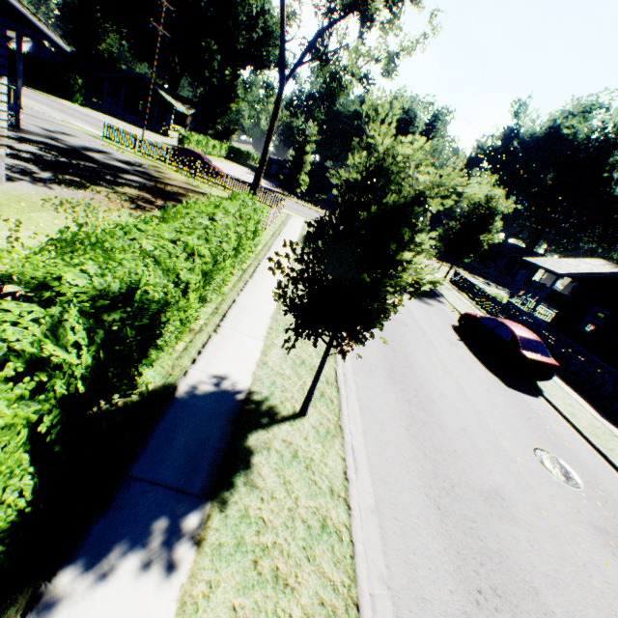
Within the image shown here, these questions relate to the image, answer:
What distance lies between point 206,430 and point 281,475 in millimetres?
1327

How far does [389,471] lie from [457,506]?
4.25 feet

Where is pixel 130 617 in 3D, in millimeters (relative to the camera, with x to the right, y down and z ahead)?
(-1587, 2748, 2752)

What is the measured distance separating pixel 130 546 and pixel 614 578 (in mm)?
7851

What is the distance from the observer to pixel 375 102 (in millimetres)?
4254

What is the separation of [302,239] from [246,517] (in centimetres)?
1745

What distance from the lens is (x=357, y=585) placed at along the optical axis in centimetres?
367

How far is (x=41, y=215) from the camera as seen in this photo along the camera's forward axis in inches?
356

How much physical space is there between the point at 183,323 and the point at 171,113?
193 ft

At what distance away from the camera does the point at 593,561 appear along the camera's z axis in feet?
18.3

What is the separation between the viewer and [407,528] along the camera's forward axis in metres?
4.71

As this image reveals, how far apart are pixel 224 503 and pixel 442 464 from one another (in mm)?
4534

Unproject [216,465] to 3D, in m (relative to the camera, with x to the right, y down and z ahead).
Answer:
(-1.28, 2.18, 4.30)

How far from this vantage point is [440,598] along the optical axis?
4016mm

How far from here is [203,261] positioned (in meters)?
5.85

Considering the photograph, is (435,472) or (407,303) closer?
(435,472)

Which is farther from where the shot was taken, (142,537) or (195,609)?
(142,537)

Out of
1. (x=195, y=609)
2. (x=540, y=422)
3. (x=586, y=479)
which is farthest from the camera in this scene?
(x=540, y=422)

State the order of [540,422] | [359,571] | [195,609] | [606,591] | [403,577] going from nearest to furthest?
[195,609]
[359,571]
[403,577]
[606,591]
[540,422]

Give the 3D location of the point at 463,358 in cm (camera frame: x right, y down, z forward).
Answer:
(617, 198, 1230)

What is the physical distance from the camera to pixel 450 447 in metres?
6.88

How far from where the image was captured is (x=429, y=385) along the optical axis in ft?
29.8

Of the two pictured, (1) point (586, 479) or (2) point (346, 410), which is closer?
(2) point (346, 410)
